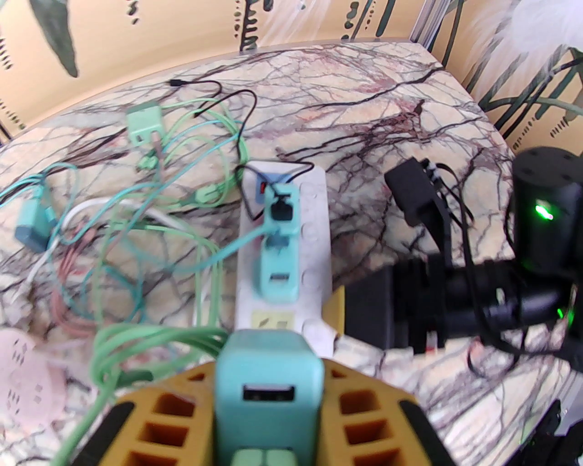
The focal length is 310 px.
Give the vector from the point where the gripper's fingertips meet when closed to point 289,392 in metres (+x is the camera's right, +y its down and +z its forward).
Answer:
(0.010, -0.007, -0.030)

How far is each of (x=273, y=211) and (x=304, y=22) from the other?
0.390 metres

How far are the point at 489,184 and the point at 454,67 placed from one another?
1.044 ft

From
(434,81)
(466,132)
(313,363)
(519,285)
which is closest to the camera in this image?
(313,363)

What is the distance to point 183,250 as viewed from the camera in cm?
27.6

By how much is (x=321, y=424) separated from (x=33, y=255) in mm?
332

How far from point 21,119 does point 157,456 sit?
1.623 ft

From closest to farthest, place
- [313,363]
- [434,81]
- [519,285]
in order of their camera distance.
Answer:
1. [313,363]
2. [519,285]
3. [434,81]

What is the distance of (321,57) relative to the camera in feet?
1.365

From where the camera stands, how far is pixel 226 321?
253 mm

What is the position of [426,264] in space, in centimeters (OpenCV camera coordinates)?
(10.2, 2.6, 17.4)

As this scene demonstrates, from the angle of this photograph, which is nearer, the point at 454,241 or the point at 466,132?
the point at 454,241

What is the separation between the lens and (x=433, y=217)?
0.208 metres

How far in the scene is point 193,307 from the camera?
256mm

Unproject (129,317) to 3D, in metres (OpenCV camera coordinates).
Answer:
(-0.123, 0.083, 0.243)

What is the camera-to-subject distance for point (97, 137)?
323 millimetres

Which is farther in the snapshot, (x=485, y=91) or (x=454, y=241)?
(x=485, y=91)

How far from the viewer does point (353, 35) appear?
0.478 metres

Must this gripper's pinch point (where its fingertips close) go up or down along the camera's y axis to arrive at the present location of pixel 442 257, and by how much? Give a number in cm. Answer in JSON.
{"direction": "up", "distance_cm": 2.5}

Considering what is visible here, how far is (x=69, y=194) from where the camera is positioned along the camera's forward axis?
289 mm

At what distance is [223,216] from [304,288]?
107 mm

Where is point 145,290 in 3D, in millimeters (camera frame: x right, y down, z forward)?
(-110, 60, 257)

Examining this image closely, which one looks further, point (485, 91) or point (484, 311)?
point (485, 91)

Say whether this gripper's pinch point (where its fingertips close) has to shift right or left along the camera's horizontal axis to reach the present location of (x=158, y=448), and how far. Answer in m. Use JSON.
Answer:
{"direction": "left", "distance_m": 0.017}

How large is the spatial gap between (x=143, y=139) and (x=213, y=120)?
0.085m

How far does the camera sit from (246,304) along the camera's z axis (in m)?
0.231

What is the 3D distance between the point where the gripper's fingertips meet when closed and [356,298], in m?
0.122
